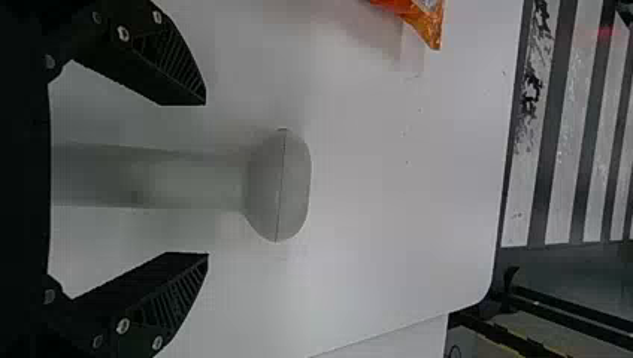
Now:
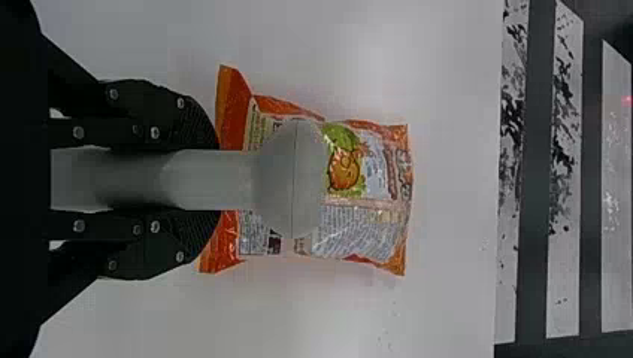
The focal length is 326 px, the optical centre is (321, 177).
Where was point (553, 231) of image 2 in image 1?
[516, 151]
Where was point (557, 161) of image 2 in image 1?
[528, 83]
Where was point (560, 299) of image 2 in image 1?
[516, 213]
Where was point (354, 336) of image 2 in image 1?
[379, 120]
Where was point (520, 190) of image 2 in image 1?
hidden
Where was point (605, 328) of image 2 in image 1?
[547, 241]
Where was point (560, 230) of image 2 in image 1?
[523, 150]
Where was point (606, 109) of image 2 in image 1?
[576, 36]
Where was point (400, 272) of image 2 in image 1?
[434, 47]
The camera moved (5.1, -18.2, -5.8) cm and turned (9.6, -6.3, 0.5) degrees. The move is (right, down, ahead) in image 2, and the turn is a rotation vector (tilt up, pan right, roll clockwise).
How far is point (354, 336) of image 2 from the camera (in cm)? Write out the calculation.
Match in image 1: (379, 120)
Lens distortion: small
Corrected for the turn = (379, 120) rotated by (-9.6, 6.3, -0.5) degrees = (415, 174)
Parallax in y = 174 − 336 = -162 px
Pixels from centre = 174 − 177 = -3 px
Depth = (focal length × move down − pixels from centre × move ahead) ÷ parallax = (326 × (-18.2) − (-3) × (-5.8)) ÷ (-162) = (-5933.2 − 17.4) ÷ (-162) = -5950.6 ÷ (-162) = 36.7 cm
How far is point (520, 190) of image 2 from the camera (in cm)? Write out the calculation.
Match in image 1: hidden, so can't triangulate
Depth by eye ≈ 186.9 cm
